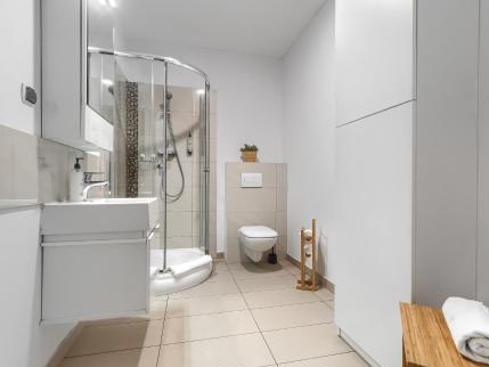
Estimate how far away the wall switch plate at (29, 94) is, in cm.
119.8
